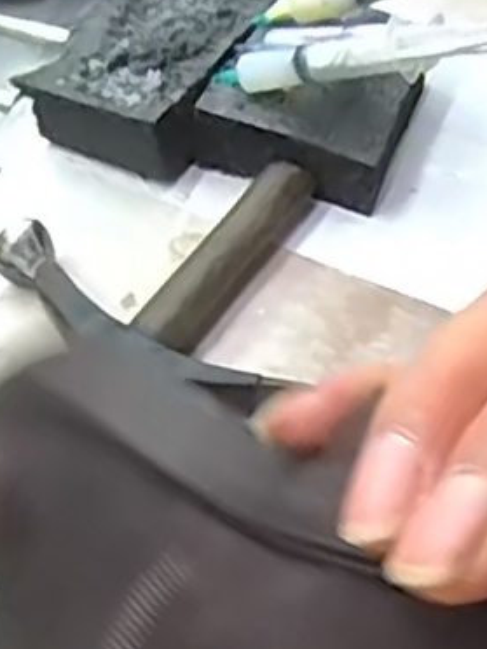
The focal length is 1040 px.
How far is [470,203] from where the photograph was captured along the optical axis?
1.543 ft

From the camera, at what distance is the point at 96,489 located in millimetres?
230

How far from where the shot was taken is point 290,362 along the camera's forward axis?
422 millimetres

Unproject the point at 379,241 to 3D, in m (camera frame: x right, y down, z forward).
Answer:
(0.060, -0.036, 0.460)

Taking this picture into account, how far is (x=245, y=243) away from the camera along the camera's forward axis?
1.428 ft

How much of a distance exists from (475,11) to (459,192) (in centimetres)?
12.2

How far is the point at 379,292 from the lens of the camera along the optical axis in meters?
0.44

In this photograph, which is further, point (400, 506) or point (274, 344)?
point (274, 344)

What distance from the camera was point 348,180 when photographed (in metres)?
0.46

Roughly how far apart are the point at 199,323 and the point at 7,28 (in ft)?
1.10

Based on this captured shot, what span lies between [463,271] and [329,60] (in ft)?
0.34

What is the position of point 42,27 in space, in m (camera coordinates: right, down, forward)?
(-0.124, -0.183, 0.669)

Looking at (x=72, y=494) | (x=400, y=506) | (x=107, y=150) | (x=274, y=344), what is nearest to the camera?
(x=400, y=506)

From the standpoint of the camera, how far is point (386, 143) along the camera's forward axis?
45.7 centimetres

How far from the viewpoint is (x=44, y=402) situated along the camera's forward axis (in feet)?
0.81

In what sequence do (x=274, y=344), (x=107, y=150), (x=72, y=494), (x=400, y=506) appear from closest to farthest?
(x=400, y=506) < (x=72, y=494) < (x=274, y=344) < (x=107, y=150)

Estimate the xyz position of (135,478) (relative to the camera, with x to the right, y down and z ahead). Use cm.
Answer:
(-2.4, 3.4, 22.4)

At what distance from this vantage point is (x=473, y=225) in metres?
0.46

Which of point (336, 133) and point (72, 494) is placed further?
point (336, 133)

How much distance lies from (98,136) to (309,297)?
0.13 m

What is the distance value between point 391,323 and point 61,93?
0.19 m

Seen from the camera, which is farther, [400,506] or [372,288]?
[372,288]
